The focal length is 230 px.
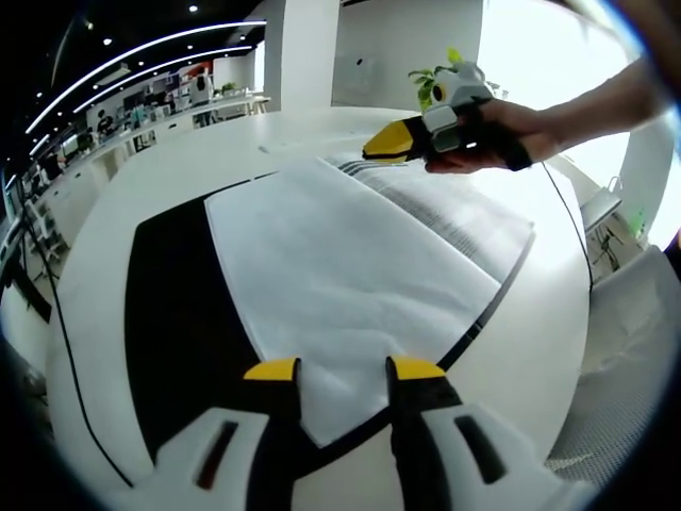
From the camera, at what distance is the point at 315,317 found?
0.144 metres

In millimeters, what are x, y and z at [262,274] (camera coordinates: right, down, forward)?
(-64, 15, 169)

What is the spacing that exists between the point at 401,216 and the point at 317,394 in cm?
18.3

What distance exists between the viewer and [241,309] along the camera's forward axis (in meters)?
0.145

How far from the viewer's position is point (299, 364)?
11.4cm

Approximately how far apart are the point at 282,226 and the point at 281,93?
2.734 metres

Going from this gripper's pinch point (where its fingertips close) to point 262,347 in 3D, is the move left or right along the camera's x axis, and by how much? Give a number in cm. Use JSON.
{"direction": "left", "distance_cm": 5.4}

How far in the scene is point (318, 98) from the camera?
7.896ft

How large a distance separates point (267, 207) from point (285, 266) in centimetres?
9.5

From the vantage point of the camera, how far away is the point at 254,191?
10.35 inches

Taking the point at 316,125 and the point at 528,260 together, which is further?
the point at 316,125

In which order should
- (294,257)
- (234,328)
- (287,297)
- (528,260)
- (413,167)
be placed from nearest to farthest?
(234,328) → (287,297) → (294,257) → (528,260) → (413,167)

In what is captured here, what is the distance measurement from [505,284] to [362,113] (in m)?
0.929

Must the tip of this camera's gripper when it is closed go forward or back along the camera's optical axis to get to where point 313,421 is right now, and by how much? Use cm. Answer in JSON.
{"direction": "back", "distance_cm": 1.9}

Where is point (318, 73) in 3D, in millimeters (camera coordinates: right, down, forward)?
(-314, -2281, 2135)

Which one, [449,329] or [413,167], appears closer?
[449,329]

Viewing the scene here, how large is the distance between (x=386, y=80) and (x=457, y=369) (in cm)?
323.9

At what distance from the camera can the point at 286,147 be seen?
1.328 ft

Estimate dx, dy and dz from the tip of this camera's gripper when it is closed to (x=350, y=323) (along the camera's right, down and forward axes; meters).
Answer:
(0.001, -0.014, 0.027)

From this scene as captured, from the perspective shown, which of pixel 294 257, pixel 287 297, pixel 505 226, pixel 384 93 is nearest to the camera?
pixel 287 297

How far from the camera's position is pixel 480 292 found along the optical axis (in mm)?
161

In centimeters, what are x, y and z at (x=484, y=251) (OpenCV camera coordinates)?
(14.4, -0.4, 19.7)

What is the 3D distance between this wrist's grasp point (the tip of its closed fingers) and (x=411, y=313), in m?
0.057

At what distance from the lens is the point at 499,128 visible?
0.544ft

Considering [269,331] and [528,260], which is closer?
[269,331]

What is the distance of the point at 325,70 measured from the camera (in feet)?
7.052

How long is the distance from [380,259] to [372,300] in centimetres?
4.2
